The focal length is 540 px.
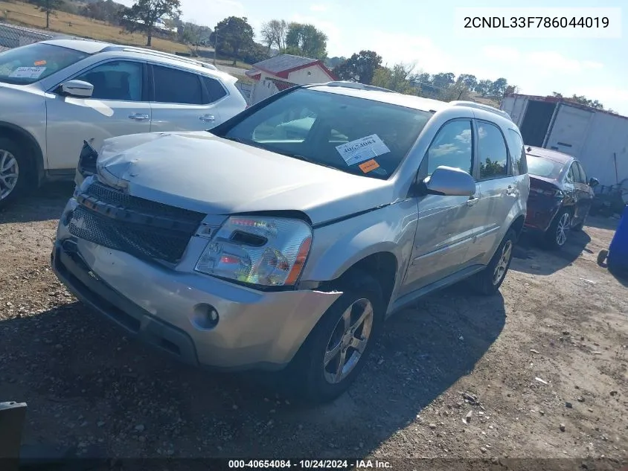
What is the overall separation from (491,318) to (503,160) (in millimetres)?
1602

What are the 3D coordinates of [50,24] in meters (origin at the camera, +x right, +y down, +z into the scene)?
(-21.25, -16.96, 43.36)

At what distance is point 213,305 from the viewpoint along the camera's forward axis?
2.60m

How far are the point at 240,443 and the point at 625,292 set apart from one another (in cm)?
697

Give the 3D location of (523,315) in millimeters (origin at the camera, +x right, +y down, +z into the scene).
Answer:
(2272, 864, 5841)

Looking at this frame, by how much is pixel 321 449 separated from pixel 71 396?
138 centimetres

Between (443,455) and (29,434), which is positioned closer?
(29,434)

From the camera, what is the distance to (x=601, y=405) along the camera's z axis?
420 centimetres

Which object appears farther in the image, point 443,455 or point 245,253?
point 443,455

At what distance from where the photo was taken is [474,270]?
5255mm

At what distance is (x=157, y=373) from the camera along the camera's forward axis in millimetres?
3253

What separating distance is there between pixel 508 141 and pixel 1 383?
4841 mm

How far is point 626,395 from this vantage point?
446cm

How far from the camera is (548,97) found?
18490 mm

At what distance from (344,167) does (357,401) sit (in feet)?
5.02

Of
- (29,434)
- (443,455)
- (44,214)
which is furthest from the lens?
(44,214)

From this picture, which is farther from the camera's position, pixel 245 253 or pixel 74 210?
pixel 74 210

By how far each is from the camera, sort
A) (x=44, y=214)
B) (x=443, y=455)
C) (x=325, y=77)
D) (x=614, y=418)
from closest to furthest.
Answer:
(x=443, y=455) < (x=614, y=418) < (x=44, y=214) < (x=325, y=77)

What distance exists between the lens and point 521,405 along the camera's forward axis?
12.9 feet

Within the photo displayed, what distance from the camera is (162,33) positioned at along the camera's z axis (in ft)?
196

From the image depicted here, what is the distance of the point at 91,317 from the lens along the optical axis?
3669 mm

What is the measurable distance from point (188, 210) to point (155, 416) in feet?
3.70

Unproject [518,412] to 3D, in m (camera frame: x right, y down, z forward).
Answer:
(1.45, 1.26, 3.82)
